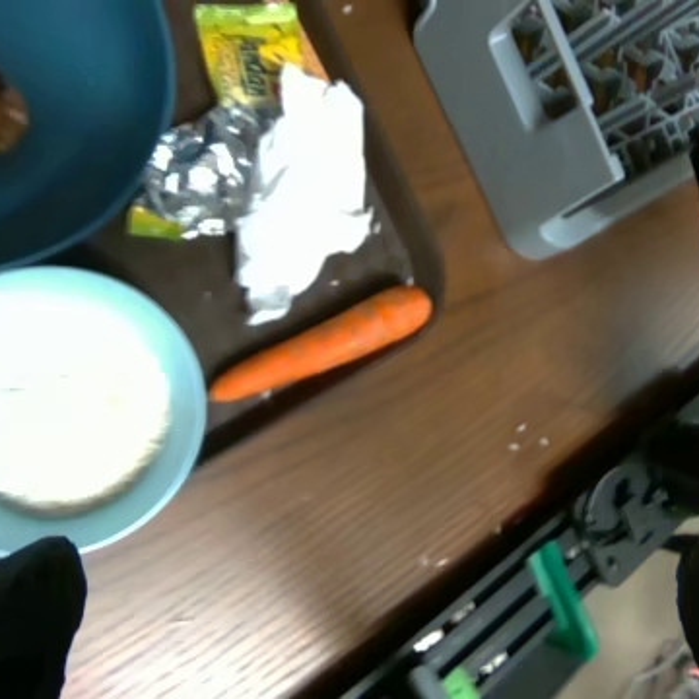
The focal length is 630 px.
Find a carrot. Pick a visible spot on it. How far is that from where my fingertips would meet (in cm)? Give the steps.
Where the fingertips would meet: pixel (381, 574), depth ≈ 9.5 cm
Carrot: pixel (325, 344), depth ≈ 33.7 cm
Ahead = object depth − fingertip depth = 33.7 − 9.5 = 24.2 cm
Right of the fingertips ≈ -3.2 cm
Down from the fingertips ≈ -3.7 cm
Total distance = √(ahead² + right² + down²) = √(24.2² + (-3.2)² + (-3.7)²) = 24.7 cm
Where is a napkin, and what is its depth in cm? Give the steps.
Location: (296, 185)
Edges: (279, 317), (342, 82)
Span in pixels = √((342 − 279)² + (317 − 82)²) = 243 px
Real span ≈ 12.9 cm
Depth = focal length × real span / span in pixels = 630 × 12.9 / 243 = 33.4 cm
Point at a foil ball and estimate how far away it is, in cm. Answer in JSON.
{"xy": [193, 175], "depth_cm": 32.8}
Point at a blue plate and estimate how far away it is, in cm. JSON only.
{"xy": [53, 197], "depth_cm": 29.6}
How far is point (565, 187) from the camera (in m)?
0.368
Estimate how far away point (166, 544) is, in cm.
31.5
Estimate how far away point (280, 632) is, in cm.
33.6
